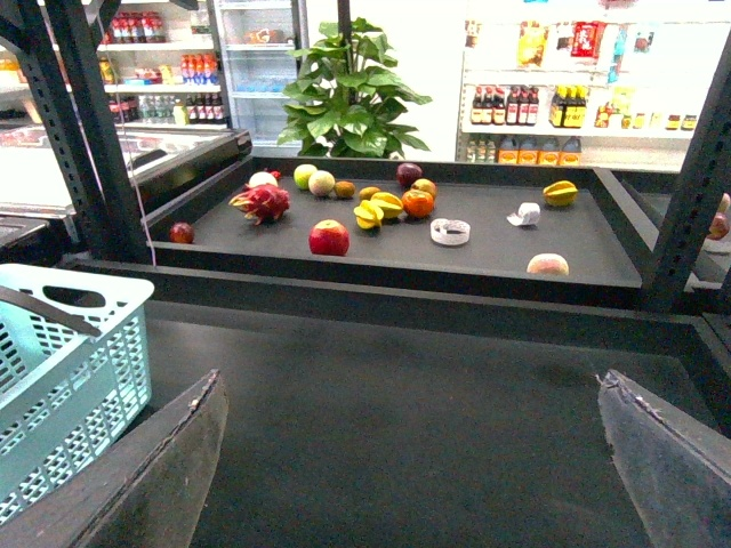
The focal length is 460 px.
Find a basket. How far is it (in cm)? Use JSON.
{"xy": [74, 388], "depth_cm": 50.9}
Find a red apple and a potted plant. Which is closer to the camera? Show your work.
Red apple: at (328, 234), depth ~ 105.4 cm
Potted plant: at (326, 125), depth ~ 228.6 cm
Comparison: 105.4 < 228.6
Closer: red apple
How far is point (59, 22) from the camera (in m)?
0.749
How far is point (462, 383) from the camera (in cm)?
71.0
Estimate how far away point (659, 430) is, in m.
0.081
